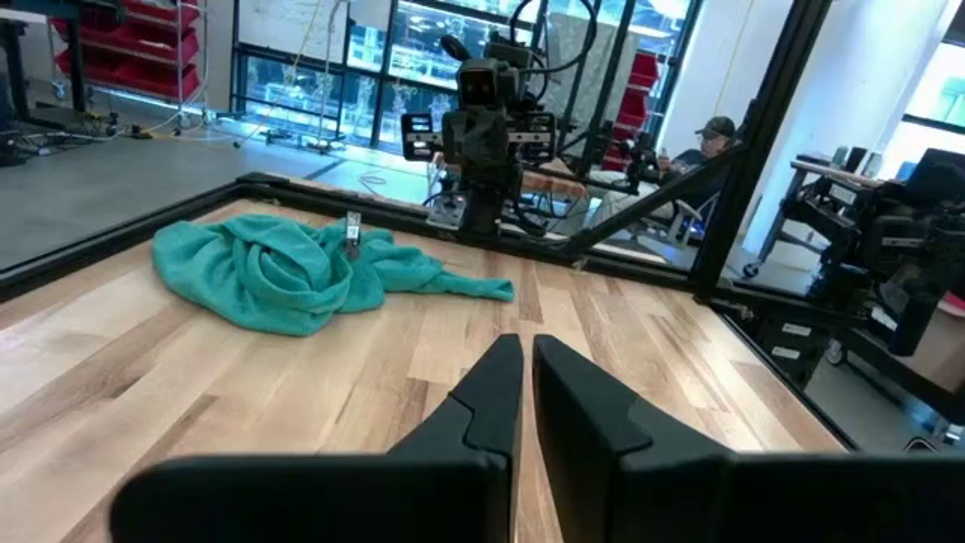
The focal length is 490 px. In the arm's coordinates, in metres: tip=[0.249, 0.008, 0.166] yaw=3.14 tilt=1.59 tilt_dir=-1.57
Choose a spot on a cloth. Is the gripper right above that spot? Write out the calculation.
Cloth: pixel (260, 266)
Spot straight below the gripper: below the image
Offset right in the image ≈ -0.200 m
Offset up in the image ≈ 0.335 m
Image right, in the arm's axes = (cos(yaw), sin(yaw)) = (cos(3.14), sin(3.14)) = (-1.000, 0.002)
Image up, in the arm's axes = (-sin(yaw), cos(yaw)) = (-0.002, -1.000)
Move = offset right × image right + offset up × image up = -0.200 × (-1.000, 0.002) + 0.335 × (-0.002, -1.000) = (0.199, -0.335) m
New position = tip + move = (0.249, 0.008) + (0.199, -0.335) = (0.448, -0.327) m
Distance to move = √(0.199² + (-0.335)²) = 0.390 m
Lined up (within 0.02 m)? 0.390 ≥ 0.02, so no
